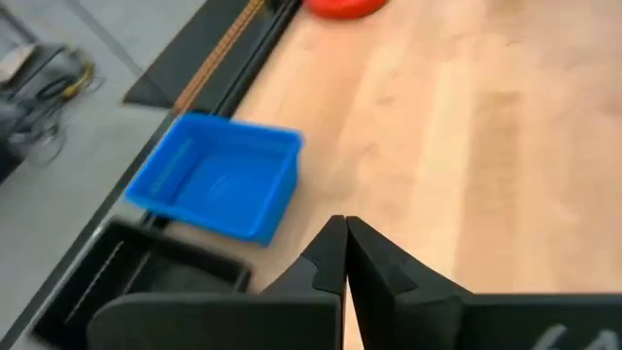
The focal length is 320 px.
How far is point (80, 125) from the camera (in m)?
1.842
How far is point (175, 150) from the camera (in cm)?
34.7
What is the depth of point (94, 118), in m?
1.858
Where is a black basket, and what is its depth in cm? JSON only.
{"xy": [137, 262], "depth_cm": 31.6}
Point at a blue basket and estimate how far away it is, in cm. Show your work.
Position in the image: (215, 181)
Edge pixels: (156, 150), (292, 193)
Span in the image = sqrt((292 - 156)^2 + (193 - 150)^2) = 143 px
Actual span: about 15.1 cm
Distance from the camera = focal length * actual span / span in the image = 320 * 15.1 / 143 = 33.8 cm
